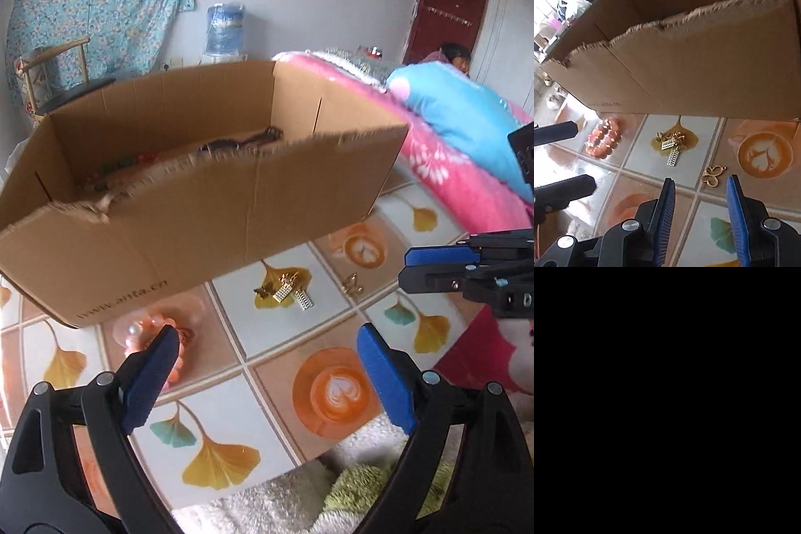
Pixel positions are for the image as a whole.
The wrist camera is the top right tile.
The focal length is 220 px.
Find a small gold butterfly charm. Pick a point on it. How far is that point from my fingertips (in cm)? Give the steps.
Where the fingertips would meet: pixel (700, 191), depth ≈ 12.9 cm
Small gold butterfly charm: pixel (712, 175), depth ≈ 17.8 cm
Ahead = object depth − fingertip depth = 17.8 − 12.9 = 4.9 cm
Right of the fingertips ≈ 1.1 cm
Down from the fingertips ≈ 0.0 cm
Total distance = √(ahead² + right² + down²) = √(4.9² + 1.1² + 0.0²) = 5.0 cm
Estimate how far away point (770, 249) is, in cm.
6.9
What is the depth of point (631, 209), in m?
0.193
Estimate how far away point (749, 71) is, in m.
0.136
